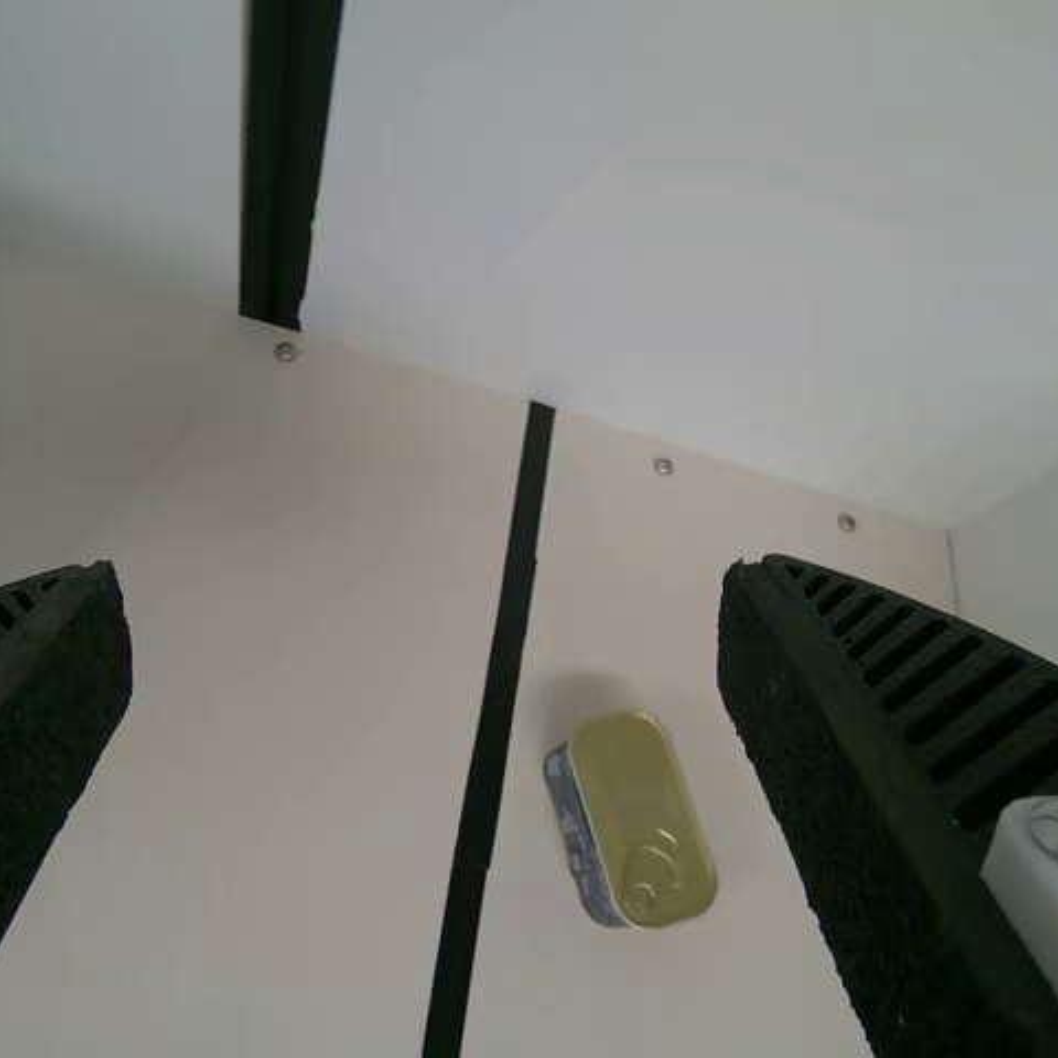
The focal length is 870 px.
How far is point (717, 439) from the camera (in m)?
0.582
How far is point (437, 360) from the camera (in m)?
0.556
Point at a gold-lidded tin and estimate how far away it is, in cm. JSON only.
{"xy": [644, 814], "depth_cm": 41.9}
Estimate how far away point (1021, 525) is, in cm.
56.5
